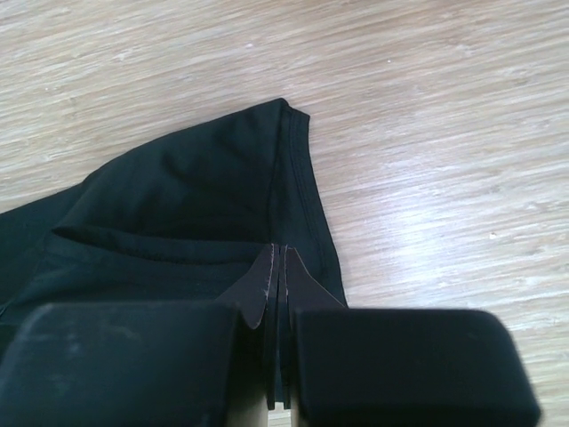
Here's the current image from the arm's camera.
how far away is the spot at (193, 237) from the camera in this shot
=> It's roughly 10.6 inches from the lens.
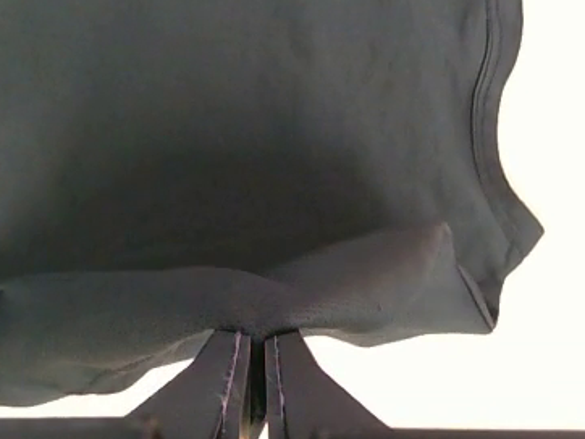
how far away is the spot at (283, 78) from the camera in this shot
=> It's roughly 9.7 inches from the lens.
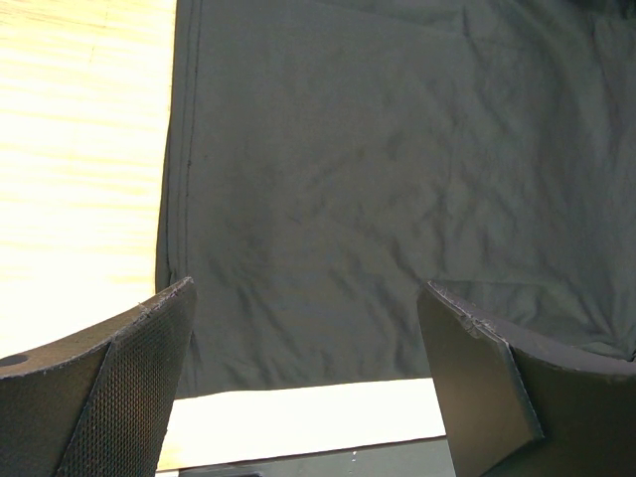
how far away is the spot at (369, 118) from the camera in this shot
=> It's roughly 14.4 inches from the lens.
